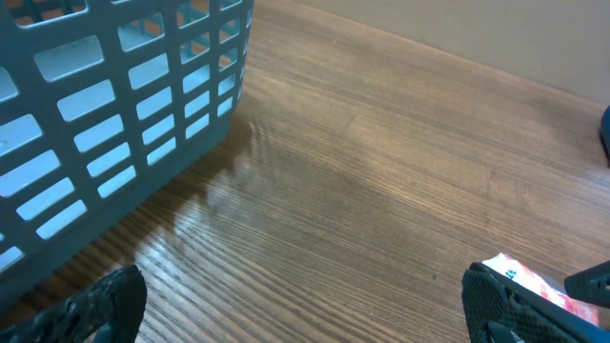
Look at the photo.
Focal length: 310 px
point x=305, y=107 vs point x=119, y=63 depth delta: 22.2 cm
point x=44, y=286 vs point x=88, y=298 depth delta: 12.9 cm
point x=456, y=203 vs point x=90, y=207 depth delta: 11.4 cm
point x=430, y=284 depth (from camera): 24.2 cm
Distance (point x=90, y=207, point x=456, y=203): 30.4 cm
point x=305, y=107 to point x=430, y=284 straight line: 23.2 cm
